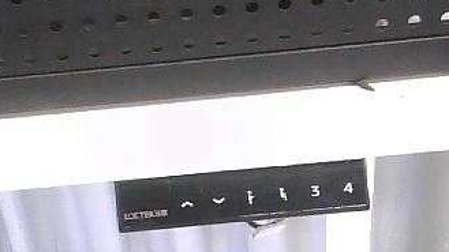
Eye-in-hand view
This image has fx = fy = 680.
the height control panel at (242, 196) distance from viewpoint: 35 centimetres
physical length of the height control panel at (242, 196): 13 centimetres
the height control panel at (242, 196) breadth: 3 centimetres
